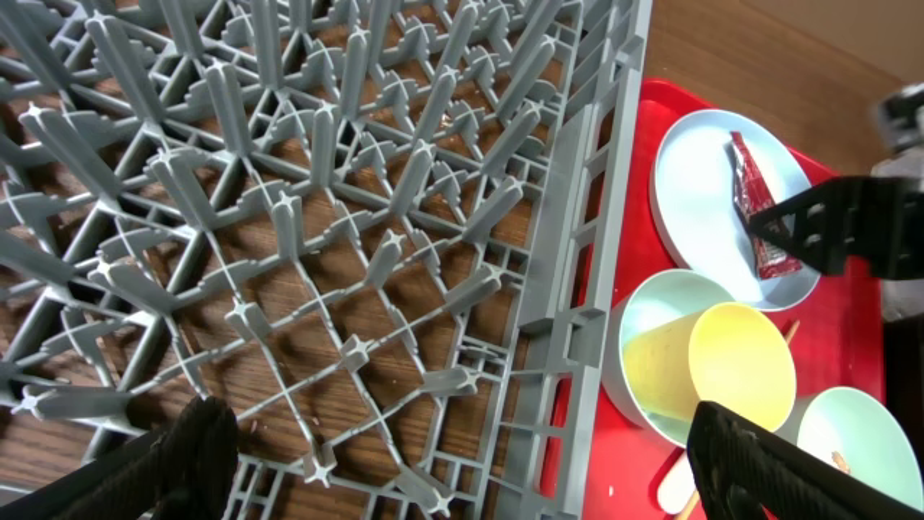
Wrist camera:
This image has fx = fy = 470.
Question: left or right of the gripper, the plate at (698, 223)?
Answer: Right.

Question: Along the direction of approach, how far does the plate at (698, 223) lie ahead of the tips?
Answer: 30.1 centimetres.

